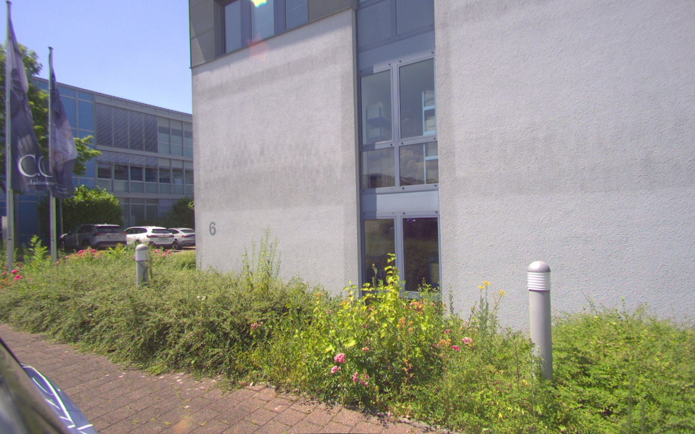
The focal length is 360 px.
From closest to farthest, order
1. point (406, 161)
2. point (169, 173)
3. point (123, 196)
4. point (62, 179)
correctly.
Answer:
1. point (406, 161)
2. point (62, 179)
3. point (123, 196)
4. point (169, 173)

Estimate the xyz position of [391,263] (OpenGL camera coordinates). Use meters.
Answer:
(1.39, -1.32, -10.21)

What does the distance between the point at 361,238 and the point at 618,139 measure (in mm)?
4941

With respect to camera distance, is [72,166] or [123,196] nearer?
[72,166]

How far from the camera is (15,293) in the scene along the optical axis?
5.95 m

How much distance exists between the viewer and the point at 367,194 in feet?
26.9

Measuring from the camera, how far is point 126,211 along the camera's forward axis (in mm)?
30216

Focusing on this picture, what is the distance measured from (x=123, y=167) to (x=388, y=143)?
2929 centimetres

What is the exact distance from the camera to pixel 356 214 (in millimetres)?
8173

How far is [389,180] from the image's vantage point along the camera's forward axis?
838 centimetres

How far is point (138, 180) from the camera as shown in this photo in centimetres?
3584

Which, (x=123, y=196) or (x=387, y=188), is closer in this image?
(x=387, y=188)

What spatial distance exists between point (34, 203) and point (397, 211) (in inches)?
1121

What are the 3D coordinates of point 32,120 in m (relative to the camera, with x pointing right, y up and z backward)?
(-7.20, 2.14, -8.39)

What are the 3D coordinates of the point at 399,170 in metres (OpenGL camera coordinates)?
(1.23, 0.95, -7.75)

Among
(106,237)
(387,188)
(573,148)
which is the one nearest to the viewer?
(573,148)

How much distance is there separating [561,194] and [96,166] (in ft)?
106

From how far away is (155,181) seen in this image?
32.8m

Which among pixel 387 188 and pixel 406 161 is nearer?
pixel 387 188

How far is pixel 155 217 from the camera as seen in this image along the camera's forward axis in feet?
105

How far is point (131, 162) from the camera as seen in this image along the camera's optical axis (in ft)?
99.5

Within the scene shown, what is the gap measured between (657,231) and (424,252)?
648 centimetres

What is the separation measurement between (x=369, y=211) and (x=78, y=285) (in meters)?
5.48
